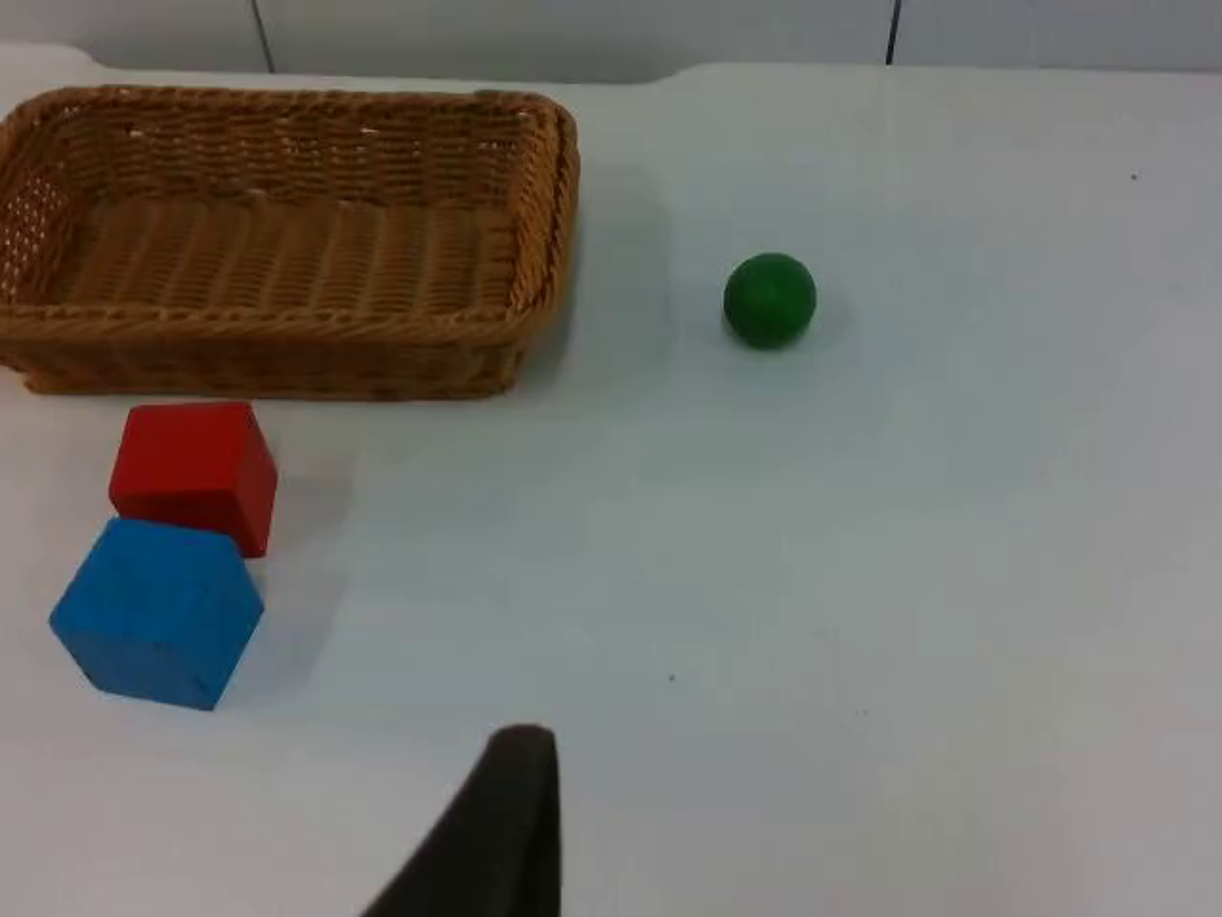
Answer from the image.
Question: How must the green ball seen at <770, 300> translate in the camera frame (left/right, up/down, forward/back) to arrive where the blue cube seen at <157, 612> is?
Answer: Left by 23.5 centimeters; down by 13.1 centimeters; back by 12.5 centimeters

Question: Looking at the gripper camera image, is the green ball wider than 9 centimeters?
Answer: No

Question: Consider the red cube seen at <189, 472>. Is the green ball to its right or its left in the image?
Answer: Right

Question: Pretend the robot grabs the green ball and brings it to the woven brown basket seen at <548, 247>. Does the gripper carry it left or right in the frame?
Answer: Left

Question: Looking at the picture, is the woven brown basket seen at <548, 247> down or up from the red cube seen at <189, 472>? Just say which.
Answer: Up

